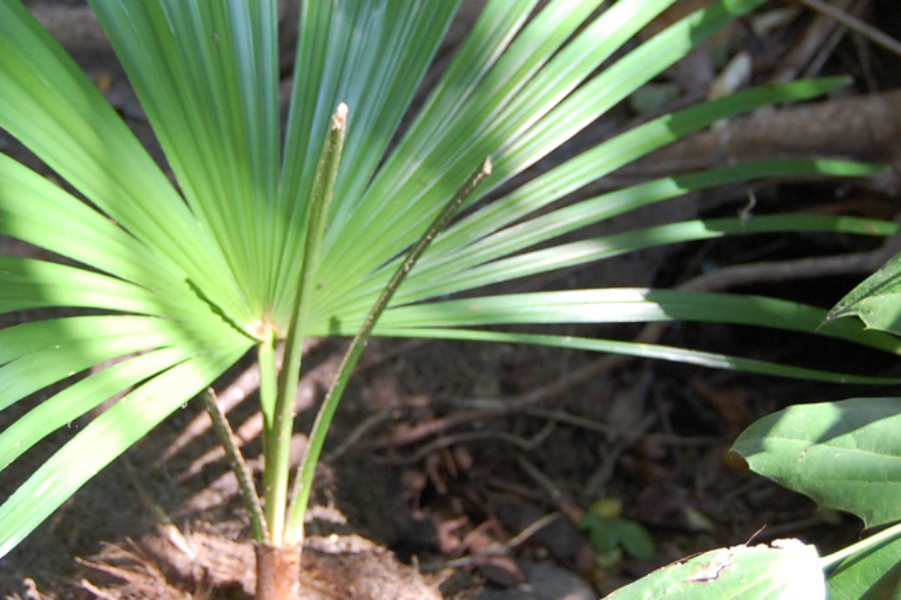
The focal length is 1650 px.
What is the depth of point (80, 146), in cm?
53.7
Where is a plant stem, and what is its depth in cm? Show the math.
Pixel: (295, 341)
Edges: (273, 538), (340, 103)
Size in the image = sqrt((340 - 273)^2 + (538 - 103)^2) = 440 px
Actual size: about 14.4 cm
Depth = focal length * actual size / size in the image = 1650 * 14.4 / 440 = 54.0 cm
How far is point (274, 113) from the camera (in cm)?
58.3
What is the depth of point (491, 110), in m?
0.603
